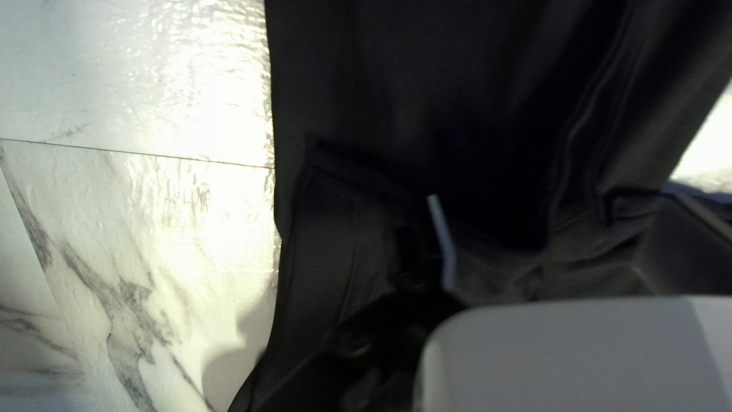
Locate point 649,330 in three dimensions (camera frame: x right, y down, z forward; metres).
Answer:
(0.049, 0.020, 0.072)

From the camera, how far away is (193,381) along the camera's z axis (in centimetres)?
27.5

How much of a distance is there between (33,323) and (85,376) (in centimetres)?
5.1

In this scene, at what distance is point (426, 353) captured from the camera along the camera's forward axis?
0.242 ft

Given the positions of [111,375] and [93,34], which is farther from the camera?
[111,375]

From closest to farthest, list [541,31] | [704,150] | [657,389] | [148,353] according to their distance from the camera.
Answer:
[657,389]
[541,31]
[704,150]
[148,353]

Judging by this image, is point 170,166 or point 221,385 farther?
point 221,385

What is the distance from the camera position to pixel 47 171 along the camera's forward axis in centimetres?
19.4

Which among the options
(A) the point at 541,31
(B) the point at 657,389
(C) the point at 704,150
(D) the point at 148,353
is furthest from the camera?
(D) the point at 148,353

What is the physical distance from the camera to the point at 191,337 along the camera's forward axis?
0.252 meters

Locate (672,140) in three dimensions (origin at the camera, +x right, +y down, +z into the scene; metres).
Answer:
(0.128, -0.032, 0.173)

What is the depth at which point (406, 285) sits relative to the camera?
0.104m

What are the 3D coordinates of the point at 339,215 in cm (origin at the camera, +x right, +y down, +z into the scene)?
(-1.3, 0.0, 19.5)

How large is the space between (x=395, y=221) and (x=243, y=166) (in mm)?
75

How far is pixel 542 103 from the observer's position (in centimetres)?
16.7

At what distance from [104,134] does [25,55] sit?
39 mm

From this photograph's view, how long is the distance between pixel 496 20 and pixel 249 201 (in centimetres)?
13.2

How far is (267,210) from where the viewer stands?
0.202 meters

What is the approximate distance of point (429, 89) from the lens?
166mm

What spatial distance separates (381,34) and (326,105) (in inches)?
1.41

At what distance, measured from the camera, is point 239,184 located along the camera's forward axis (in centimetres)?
19.4

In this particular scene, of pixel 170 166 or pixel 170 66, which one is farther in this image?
pixel 170 166

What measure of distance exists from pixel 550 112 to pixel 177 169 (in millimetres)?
166
